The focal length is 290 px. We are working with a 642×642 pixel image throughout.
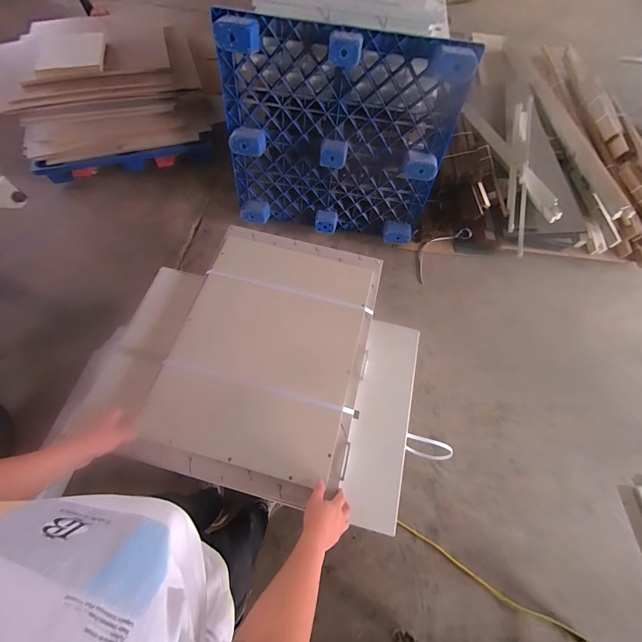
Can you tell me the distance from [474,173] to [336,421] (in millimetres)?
1762

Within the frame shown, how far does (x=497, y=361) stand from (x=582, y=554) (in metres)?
0.85

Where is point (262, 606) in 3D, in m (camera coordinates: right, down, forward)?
(-0.086, 0.418, 0.418)

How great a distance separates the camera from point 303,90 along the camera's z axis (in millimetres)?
1386

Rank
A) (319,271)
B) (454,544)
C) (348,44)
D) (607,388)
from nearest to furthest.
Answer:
(319,271) → (348,44) → (454,544) → (607,388)

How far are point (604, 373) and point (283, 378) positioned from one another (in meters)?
1.84

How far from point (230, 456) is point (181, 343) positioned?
0.35 metres

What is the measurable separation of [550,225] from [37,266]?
3.06 metres

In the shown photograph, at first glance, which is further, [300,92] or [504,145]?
[504,145]

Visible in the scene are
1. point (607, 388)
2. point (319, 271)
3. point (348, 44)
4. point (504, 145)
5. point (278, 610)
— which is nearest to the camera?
point (278, 610)

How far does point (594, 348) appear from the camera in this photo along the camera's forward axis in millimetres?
1641

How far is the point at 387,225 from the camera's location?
1.81 metres

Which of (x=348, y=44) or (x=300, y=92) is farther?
(x=300, y=92)

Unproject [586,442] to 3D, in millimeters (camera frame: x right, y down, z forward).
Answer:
(1237, 565, 1331)

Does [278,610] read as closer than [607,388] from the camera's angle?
Yes

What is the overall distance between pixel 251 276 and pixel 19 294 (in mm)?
1724

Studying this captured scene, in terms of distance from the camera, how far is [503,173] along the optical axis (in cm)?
174.8

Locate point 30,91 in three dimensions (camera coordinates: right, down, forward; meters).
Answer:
(-1.645, -1.300, 1.618)

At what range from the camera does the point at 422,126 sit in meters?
1.45

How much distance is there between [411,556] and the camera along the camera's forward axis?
123.7cm

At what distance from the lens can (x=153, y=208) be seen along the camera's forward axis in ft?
6.16

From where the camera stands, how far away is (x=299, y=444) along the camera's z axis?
742 millimetres

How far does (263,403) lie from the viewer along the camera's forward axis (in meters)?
0.80
